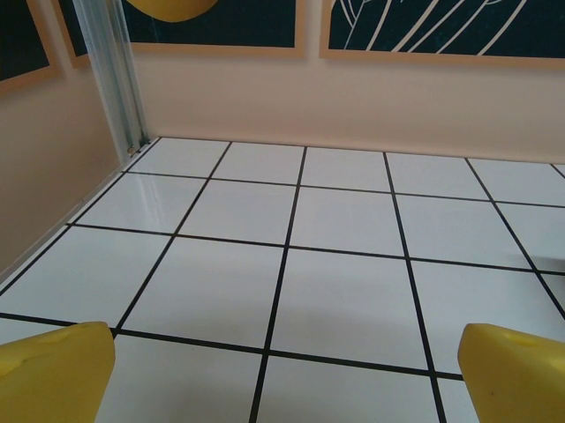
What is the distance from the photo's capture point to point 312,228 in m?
0.32

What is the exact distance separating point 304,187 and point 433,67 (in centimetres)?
22.1

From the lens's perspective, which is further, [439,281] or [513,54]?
[513,54]

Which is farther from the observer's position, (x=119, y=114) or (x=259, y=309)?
(x=119, y=114)

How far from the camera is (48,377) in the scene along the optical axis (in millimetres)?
70

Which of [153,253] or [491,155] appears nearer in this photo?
[153,253]

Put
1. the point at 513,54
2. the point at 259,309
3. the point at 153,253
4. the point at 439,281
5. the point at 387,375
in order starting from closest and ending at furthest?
1. the point at 387,375
2. the point at 259,309
3. the point at 439,281
4. the point at 153,253
5. the point at 513,54

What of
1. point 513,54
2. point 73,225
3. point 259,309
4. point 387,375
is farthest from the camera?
point 513,54

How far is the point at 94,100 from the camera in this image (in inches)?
17.32

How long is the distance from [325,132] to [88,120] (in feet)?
0.99

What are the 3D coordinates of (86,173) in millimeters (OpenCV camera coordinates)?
(-235, -49, 420)

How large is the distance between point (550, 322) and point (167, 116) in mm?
488

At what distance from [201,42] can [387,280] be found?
0.37m

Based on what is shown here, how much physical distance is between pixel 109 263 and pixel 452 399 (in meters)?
0.26

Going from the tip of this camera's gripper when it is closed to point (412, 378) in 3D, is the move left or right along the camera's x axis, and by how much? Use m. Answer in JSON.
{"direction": "right", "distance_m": 0.075}

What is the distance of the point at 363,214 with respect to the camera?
13.12 inches

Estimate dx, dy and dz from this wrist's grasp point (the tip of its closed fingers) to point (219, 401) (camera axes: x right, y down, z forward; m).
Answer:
(-0.035, 0.069, 0.096)

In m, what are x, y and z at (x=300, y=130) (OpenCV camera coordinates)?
(0.027, -0.115, 0.484)

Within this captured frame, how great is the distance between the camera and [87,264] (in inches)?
10.87

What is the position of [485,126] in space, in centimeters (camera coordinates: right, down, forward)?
(26.3, -11.2, 44.3)

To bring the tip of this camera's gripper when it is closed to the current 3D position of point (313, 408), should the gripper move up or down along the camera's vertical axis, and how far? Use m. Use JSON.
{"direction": "down", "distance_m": 0.071}

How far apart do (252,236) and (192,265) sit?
0.06 meters

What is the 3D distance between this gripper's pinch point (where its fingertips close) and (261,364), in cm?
12.8

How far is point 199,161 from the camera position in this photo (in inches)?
16.51

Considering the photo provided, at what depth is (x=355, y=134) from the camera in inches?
18.72

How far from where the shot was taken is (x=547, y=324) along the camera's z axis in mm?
232

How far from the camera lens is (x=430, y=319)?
23.5cm
